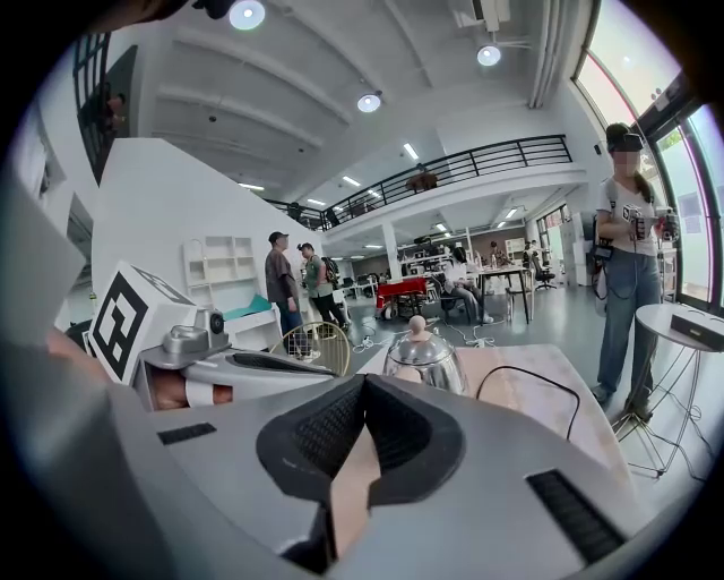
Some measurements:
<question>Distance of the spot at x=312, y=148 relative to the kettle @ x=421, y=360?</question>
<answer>6.96 metres</answer>
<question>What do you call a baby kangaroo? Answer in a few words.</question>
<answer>A joey</answer>
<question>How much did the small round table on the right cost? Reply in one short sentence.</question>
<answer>I can't tell its price from the photo.</answer>
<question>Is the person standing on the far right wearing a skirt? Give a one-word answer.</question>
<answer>No</answer>
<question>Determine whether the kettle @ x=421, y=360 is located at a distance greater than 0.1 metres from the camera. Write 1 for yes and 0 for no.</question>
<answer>1</answer>
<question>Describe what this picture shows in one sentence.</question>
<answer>A wide fisheye view from a gripper shows a shiny metal pot with a round wooden knob on a table, in a bright, high-ceilinged workspace with several people, desks and an upper level with black railings.</answer>
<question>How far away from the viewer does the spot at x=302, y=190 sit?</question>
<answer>6.13 metres</answer>
